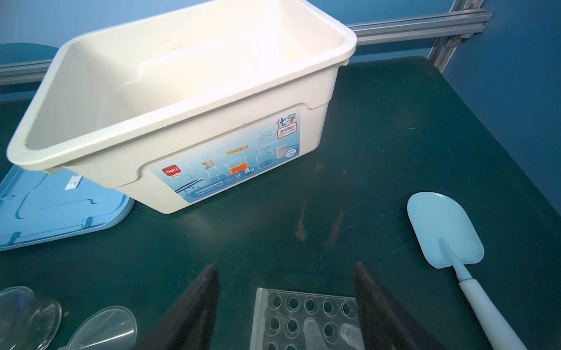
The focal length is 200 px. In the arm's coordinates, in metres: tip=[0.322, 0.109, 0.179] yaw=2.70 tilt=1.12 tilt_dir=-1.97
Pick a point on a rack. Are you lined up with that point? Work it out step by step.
Rack: at (306, 315)
Going straight down, the gripper lands at: (293, 299)
Gap right in the image ≈ 0.013 m
Gap up in the image ≈ -0.015 m
Image right, in the arm's axes = (cos(yaw), sin(yaw)) = (cos(2.70), sin(2.70)) = (-0.904, 0.427)
Image up, in the arm's axes = (-sin(yaw), cos(yaw)) = (-0.427, -0.904)
Move = gap right × image right + gap up × image up = 0.013 × (-0.904, 0.427) + (-0.015) × (-0.427, -0.904) = (-0.005, 0.019) m
Goal = tip + move = (0.322, 0.109) + (-0.005, 0.019) = (0.317, 0.128) m
Distance to move = √((-0.005)² + 0.019²) = 0.01965 m
Lined up (within 0.02 m)? 0.01965 < 0.02, so yes
